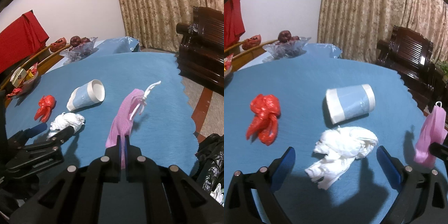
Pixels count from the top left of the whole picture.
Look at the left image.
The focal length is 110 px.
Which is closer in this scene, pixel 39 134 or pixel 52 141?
pixel 52 141

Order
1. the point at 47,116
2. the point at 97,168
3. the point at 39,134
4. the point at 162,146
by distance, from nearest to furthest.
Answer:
the point at 97,168, the point at 162,146, the point at 39,134, the point at 47,116

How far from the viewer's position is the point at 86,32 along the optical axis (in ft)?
4.72

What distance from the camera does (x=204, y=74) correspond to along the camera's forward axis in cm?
70.3

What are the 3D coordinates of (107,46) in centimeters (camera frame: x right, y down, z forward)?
(-4.5, -45.3, 63.0)

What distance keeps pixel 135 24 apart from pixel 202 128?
7.303 feet

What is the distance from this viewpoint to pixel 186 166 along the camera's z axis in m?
0.11

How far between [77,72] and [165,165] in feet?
1.41

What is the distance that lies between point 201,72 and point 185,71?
20.2 cm

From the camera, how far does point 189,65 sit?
0.79 meters

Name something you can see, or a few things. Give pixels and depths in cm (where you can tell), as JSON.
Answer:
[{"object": "dark wooden chair", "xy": [213, 46]}, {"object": "crumpled white tissue", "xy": [68, 120], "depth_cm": 18.1}, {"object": "crumpled red plastic bag", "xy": [45, 107], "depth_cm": 26.7}, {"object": "pink face mask", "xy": [125, 110], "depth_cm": 11.5}]

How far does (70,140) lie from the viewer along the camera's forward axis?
19.6cm

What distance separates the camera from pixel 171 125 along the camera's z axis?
16.0 centimetres

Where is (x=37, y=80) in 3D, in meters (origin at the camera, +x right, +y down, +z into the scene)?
(-0.523, -0.214, 0.576)

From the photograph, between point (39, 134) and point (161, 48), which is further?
point (161, 48)

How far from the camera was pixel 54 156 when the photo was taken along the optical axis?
0.330 feet

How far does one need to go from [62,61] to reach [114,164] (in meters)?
0.91

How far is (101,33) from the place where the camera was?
1.62 meters
